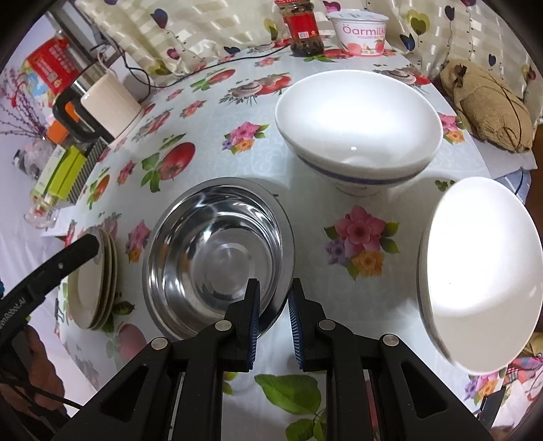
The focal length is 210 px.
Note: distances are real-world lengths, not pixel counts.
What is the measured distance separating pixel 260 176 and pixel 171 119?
0.28 m

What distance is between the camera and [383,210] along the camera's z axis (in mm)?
148

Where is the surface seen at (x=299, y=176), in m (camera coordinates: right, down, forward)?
(0.026, -0.049, 0.184)

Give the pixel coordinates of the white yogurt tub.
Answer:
(361, 32)

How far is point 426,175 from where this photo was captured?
0.476 ft

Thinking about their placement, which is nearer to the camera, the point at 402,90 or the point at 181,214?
the point at 402,90

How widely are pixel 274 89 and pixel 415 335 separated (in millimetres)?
339

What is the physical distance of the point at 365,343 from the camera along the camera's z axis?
69 mm

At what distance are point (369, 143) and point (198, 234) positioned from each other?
16.6 centimetres

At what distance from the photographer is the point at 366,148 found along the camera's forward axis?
0.15 m

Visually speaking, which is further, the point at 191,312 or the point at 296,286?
the point at 191,312

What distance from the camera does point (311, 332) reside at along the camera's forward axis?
76 mm

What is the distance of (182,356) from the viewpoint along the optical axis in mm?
64

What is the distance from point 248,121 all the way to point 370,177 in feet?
0.67

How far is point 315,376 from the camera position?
4.64 inches

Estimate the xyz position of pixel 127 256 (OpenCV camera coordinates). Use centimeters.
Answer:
(-18.4, 3.3, 22.1)

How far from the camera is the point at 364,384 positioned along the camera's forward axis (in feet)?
0.15

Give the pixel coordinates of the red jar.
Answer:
(303, 29)

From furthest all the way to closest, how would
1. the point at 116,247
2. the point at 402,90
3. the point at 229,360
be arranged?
the point at 116,247
the point at 402,90
the point at 229,360
